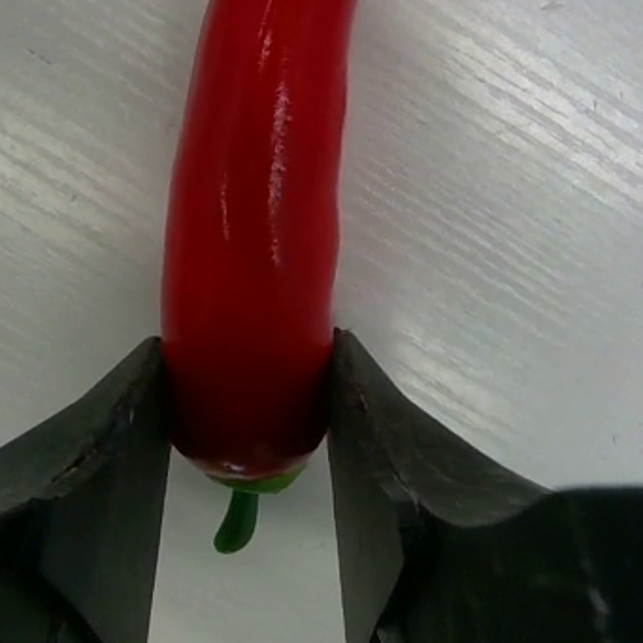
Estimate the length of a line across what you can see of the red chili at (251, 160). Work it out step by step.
Physical span ≈ 2.6 cm
Endpoints: (179, 147), (339, 176)
Span in the image = sqrt((339 - 179)^2 + (176 - 147)^2) = 163 px
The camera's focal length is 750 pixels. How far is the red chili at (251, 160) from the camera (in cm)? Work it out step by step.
Distance from the camera = focal length * physical span / span in the image = 750 * 2.6 / 163 = 12.0 cm
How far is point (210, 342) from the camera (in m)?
0.12
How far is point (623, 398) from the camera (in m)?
0.16
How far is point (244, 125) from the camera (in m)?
0.11
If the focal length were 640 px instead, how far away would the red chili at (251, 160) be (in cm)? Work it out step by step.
Distance from the camera = focal length * physical span / span in the image = 640 * 2.6 / 163 = 10.2 cm
